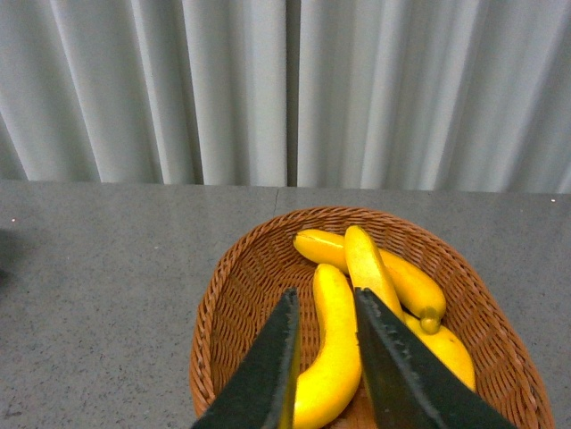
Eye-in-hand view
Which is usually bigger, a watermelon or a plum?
A watermelon
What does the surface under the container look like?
It is a flat grey surface with a fine speckled look.
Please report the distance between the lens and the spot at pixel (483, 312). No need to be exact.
Maybe 30 cm.
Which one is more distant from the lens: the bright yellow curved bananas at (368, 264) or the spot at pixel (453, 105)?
The spot at pixel (453, 105) is the farther one.
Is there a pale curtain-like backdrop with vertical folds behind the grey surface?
Yes, a pale backdrop with vertical folds hangs behind it.
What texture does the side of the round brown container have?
It has a woven, wicker-like texture.
